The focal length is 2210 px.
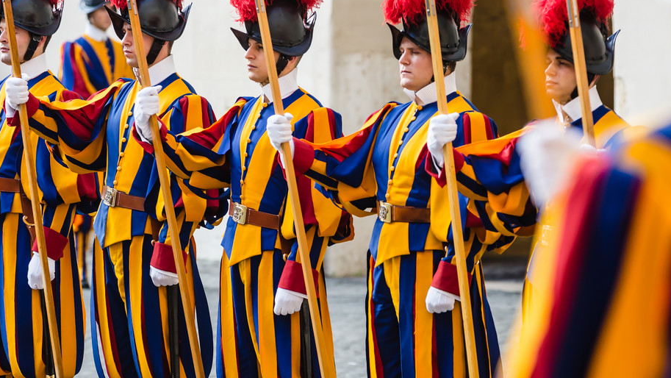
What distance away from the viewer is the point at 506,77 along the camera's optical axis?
21.0 meters

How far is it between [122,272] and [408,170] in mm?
1680

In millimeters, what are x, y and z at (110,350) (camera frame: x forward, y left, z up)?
(8769, 893, -641)

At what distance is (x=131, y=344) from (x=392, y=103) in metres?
1.41

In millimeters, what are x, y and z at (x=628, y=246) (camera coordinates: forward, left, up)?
(2086, -278, -55)

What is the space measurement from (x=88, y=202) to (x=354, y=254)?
886 centimetres

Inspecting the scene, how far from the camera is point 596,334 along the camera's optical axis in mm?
2127

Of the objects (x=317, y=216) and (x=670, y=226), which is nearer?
(x=670, y=226)

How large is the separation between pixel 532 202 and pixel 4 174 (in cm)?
312

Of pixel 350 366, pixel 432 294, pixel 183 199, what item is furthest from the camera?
pixel 350 366

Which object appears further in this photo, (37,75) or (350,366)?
(350,366)

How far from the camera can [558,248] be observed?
2.19 meters

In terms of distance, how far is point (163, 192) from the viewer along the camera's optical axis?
8014mm

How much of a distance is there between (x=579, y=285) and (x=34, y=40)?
25.7 ft

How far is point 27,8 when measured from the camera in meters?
9.77

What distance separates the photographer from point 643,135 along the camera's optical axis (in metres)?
2.20

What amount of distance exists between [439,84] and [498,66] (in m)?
14.5

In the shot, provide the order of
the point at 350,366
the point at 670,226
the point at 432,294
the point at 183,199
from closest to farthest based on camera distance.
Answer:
the point at 670,226 → the point at 432,294 → the point at 183,199 → the point at 350,366

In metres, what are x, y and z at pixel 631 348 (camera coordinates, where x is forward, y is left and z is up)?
(2.08, -0.28, -0.15)

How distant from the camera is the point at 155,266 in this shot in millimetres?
8523

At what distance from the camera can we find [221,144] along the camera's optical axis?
8.43m

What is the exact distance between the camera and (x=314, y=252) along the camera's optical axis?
8.08 metres
